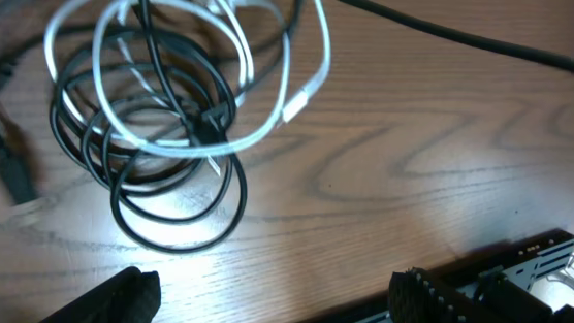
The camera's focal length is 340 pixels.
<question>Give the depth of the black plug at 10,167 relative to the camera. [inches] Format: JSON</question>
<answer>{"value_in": 7.7}</answer>
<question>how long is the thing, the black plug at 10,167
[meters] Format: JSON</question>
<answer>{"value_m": 0.036}</answer>
